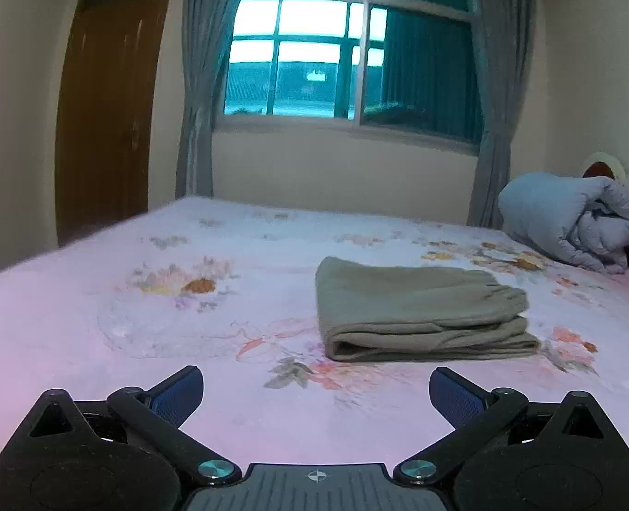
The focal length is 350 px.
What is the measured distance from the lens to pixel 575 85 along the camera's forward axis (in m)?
1.387

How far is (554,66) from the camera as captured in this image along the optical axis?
61.46 inches

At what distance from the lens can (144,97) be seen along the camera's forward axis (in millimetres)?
1792

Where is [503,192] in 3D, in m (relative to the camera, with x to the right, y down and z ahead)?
(0.856, -0.308, 1.398)

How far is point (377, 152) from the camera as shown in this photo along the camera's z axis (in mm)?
1881

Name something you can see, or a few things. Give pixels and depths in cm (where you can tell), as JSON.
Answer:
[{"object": "brown door", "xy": [105, 106], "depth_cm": 180.4}, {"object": "curtained window", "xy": [313, 56]}, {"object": "olive-grey pants", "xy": [419, 311], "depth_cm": 39.9}, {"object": "rolled blue-grey duvet", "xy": [581, 222], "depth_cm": 90.6}, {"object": "pink floral bed", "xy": [87, 318], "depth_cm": 38.7}]

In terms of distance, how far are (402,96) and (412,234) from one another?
1205mm

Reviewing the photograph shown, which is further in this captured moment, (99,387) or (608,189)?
(608,189)

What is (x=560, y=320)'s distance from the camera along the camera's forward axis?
506 mm

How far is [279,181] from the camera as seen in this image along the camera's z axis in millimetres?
1914

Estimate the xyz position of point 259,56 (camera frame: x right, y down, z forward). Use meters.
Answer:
(-0.336, -1.233, 1.855)

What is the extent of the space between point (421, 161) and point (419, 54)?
70.8cm

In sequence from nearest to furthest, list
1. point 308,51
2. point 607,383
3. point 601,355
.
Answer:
point 607,383 → point 601,355 → point 308,51

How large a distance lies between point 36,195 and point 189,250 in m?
2.046

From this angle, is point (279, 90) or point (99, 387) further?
point (279, 90)

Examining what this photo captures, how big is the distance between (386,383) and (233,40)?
7.193 feet

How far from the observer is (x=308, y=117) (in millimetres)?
1871

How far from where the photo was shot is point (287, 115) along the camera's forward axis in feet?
6.185
